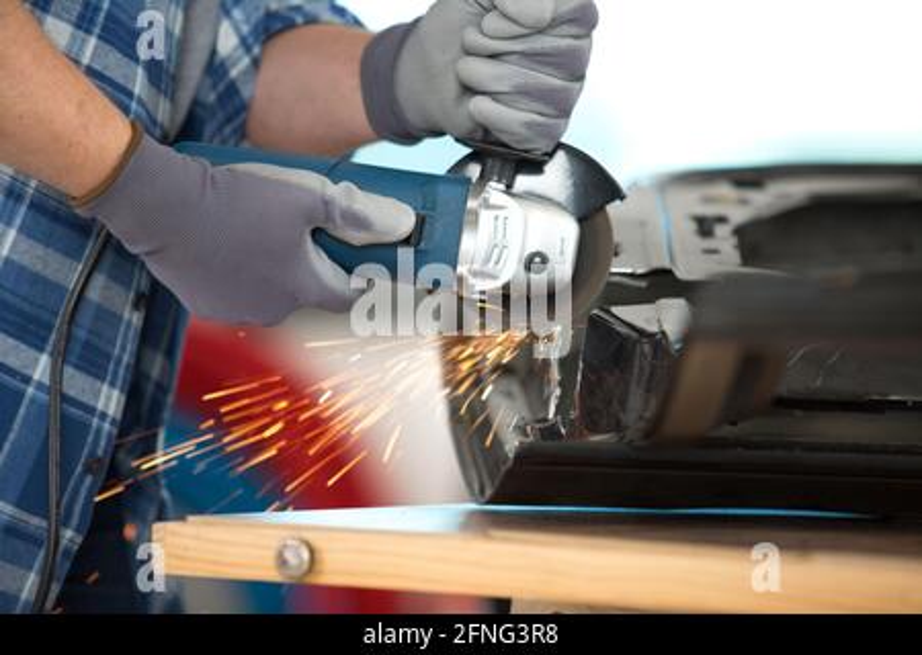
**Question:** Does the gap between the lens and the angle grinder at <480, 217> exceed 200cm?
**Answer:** No.

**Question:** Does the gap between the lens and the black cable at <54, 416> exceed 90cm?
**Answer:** Yes.

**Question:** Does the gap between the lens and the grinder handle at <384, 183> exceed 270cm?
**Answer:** No.

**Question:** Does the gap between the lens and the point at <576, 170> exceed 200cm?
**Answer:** No.

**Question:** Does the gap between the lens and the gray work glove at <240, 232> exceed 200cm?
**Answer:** No.

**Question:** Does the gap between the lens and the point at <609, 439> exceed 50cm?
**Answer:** Yes.

